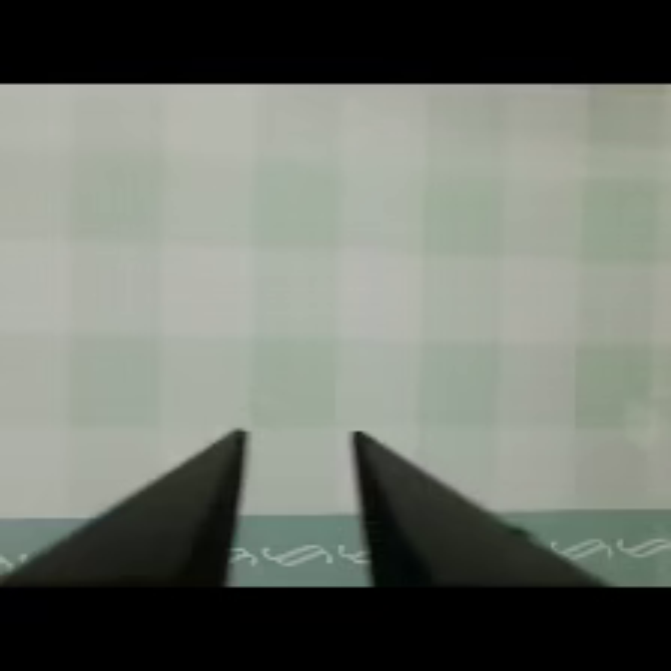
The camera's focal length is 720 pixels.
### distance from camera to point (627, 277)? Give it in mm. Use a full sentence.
The depth of point (627, 277) is 342 mm.

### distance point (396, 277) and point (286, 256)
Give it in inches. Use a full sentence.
In the real scene, point (396, 277) and point (286, 256) are separated by 2.0 in, point to point.

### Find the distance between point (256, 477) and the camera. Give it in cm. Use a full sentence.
The camera is separated from point (256, 477) by 32.3 cm.

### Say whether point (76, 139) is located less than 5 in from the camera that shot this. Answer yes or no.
no

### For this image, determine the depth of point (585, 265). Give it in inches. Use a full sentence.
The depth of point (585, 265) is 13.4 in.

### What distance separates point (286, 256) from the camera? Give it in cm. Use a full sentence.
Point (286, 256) sits 32.1 cm from the camera.

